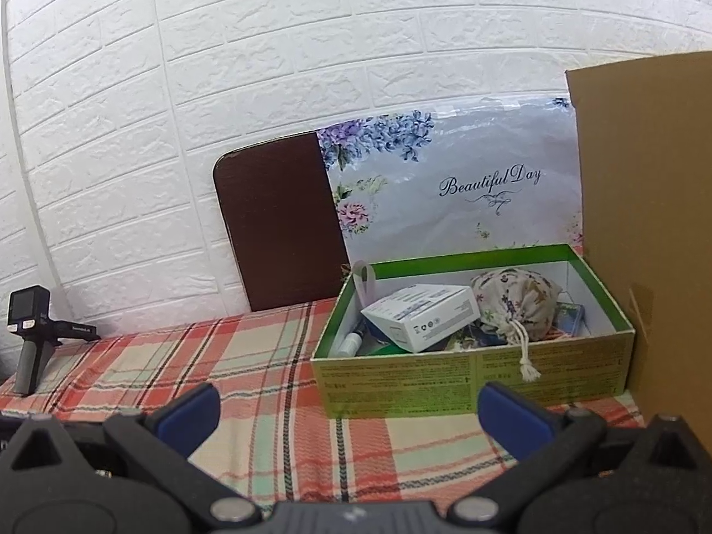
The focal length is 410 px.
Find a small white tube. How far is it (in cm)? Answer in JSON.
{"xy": [349, 344], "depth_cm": 41.4}
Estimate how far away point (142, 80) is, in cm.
51.3
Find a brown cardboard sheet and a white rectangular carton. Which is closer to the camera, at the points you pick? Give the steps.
Brown cardboard sheet: at (686, 253), depth ≈ 19.3 cm
White rectangular carton: at (421, 316), depth ≈ 34.7 cm
Comparison: 19.3 < 34.7
Closer to the camera: brown cardboard sheet
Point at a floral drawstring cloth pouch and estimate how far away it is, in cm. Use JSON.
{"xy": [515, 300], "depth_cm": 34.7}
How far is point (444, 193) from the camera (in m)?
0.584
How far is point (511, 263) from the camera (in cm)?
47.6
